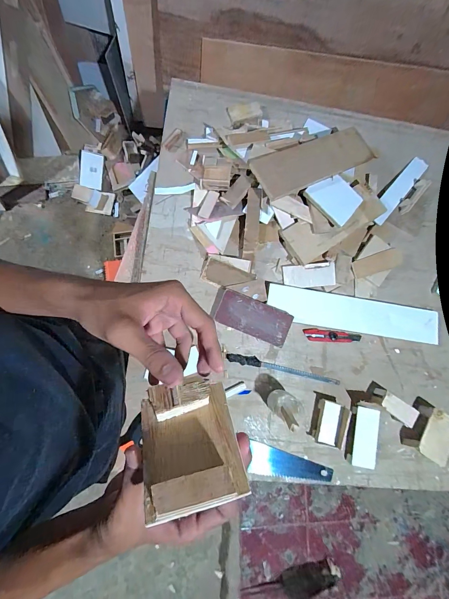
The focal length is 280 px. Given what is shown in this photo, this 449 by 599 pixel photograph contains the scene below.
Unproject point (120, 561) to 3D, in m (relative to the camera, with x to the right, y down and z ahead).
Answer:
(-0.454, 1.143, 1.202)

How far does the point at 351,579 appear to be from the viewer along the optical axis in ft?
3.754

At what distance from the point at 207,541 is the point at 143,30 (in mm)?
2138

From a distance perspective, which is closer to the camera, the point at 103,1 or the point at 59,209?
the point at 103,1

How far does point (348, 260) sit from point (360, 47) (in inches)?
38.21

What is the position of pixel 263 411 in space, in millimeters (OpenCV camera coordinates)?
(101, 291, 715)

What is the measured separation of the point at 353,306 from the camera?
778 mm

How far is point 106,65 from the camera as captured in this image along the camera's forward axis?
1.276m

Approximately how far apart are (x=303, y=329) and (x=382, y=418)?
0.319 meters

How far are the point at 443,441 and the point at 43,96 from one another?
1.972 meters

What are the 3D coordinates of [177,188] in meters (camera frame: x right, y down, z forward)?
(-0.133, -0.317, 0.788)

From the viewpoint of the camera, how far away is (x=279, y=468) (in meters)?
0.686

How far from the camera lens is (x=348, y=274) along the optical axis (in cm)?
79.2

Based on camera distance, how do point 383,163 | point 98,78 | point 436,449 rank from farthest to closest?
point 98,78 > point 383,163 > point 436,449

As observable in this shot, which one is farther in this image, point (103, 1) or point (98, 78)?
point (98, 78)

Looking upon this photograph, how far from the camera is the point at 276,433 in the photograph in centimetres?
71.0

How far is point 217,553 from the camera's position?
1208 millimetres

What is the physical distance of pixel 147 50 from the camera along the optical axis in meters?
1.146

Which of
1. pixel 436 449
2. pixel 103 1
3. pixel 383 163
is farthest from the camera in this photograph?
pixel 103 1

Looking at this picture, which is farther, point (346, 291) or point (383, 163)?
point (383, 163)

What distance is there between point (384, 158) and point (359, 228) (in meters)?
0.316

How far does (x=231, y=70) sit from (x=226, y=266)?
947mm

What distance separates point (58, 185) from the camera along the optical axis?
145.5 centimetres
